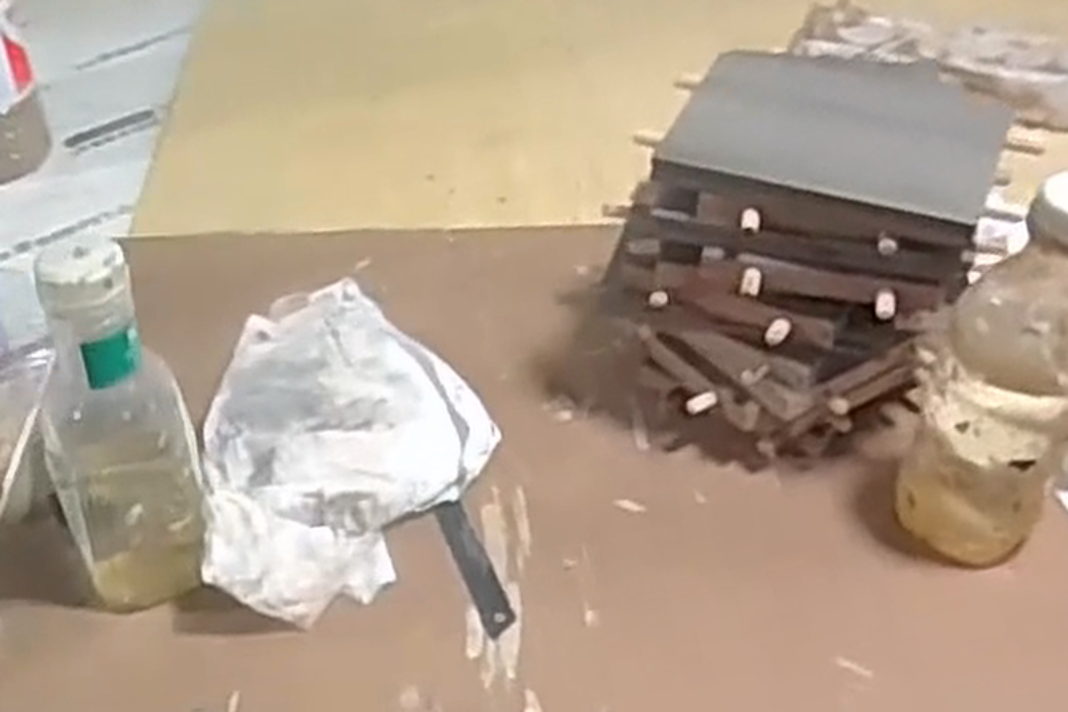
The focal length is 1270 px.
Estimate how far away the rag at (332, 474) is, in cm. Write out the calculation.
Endpoints: (409, 335), (206, 582)
Actual size ≈ 18.6 cm
Apparent size = √((409 − 206)² + (582 − 335)²) = 320 px
Depth = focal length × actual size ÷ apparent size = 1270 × 18.6 ÷ 320 = 73.8 cm
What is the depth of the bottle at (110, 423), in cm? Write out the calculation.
Endpoints: (48, 245), (173, 598)
Actual size ≈ 18.4 cm
Apparent size = √((173 − 48)² + (598 − 245)²) = 374 px
Depth = focal length × actual size ÷ apparent size = 1270 × 18.4 ÷ 374 = 62.5 cm
